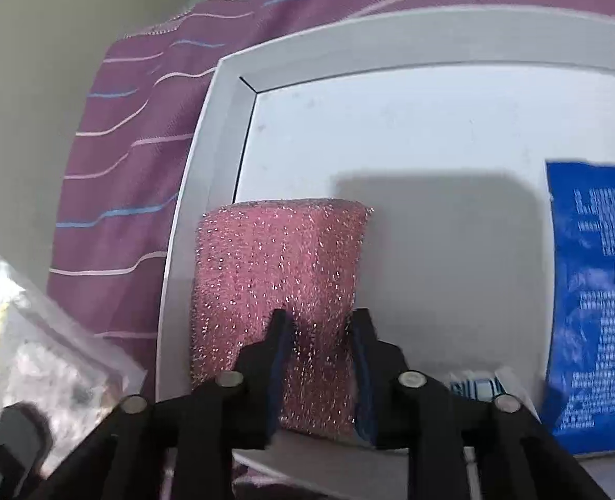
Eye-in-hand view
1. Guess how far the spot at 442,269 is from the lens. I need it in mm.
119 mm.
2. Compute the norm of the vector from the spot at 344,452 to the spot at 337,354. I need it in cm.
4.5 cm.
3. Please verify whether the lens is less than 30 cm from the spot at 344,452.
Yes.
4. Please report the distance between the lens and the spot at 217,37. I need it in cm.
18.0 cm.
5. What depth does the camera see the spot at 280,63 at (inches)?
6.0 in.
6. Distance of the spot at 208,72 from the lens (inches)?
6.6 in.
